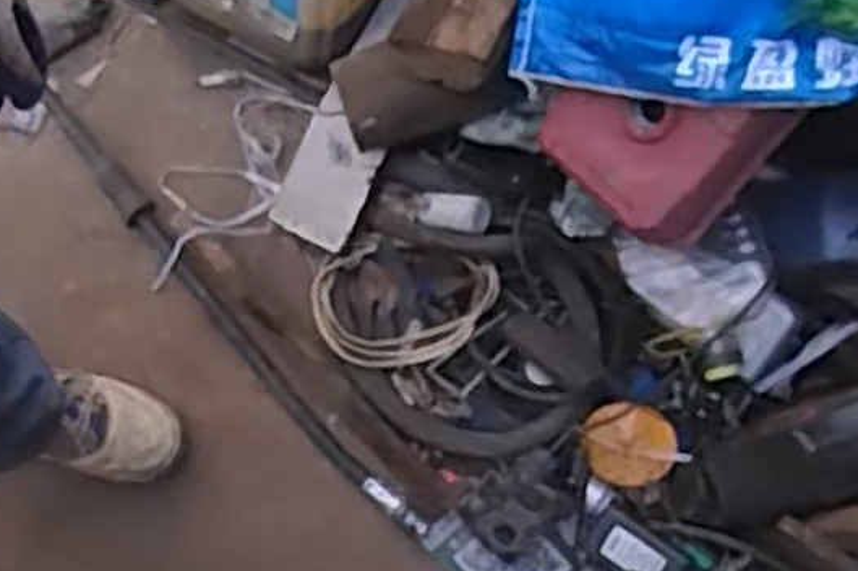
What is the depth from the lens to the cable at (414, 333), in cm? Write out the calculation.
Edges: (309, 302), (498, 302)
Actual span across the view ~ 20.8 cm
Apparent span = 498 - 309 = 189 px
Focal length ~ 1220 px
Distance from the camera = focal length * actual span / apparent span = 1220 * 20.8 / 189 = 134.3 cm
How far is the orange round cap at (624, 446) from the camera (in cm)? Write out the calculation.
Edges: (579, 446), (679, 447)
Actual span across the view ~ 10.7 cm
Apparent span = sqrt((679 - 579)**2 + (447 - 446)**2) = 100 px
Distance from the camera = focal length * actual span / apparent span = 1220 * 10.7 / 100 = 130.5 cm
